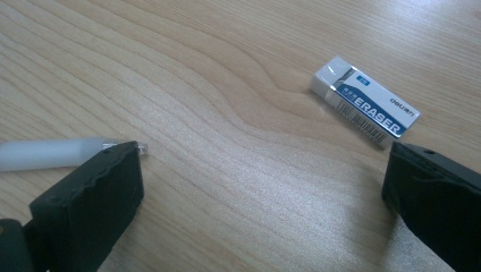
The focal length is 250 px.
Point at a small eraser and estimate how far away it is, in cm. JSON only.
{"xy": [382, 116], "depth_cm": 10.1}
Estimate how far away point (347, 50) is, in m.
0.131
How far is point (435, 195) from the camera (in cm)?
6.5
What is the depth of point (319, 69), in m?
0.113
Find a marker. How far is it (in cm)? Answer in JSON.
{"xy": [25, 155], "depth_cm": 9.5}
